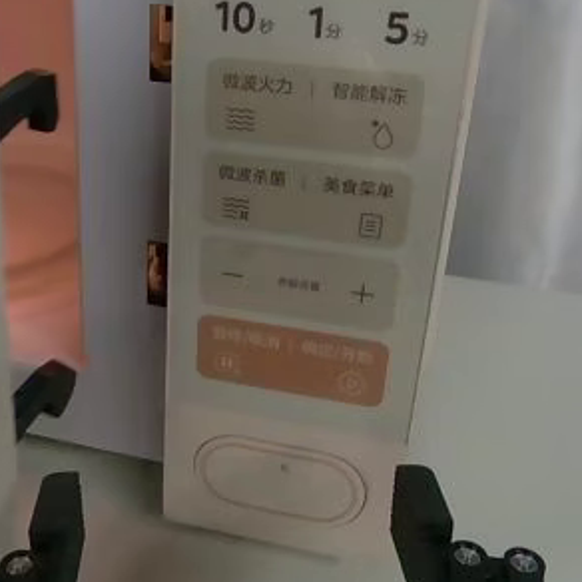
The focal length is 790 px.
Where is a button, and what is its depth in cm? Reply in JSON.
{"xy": [282, 481], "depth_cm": 26.1}
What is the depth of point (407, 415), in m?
0.240
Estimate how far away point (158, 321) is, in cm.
27.1
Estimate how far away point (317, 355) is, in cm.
24.0
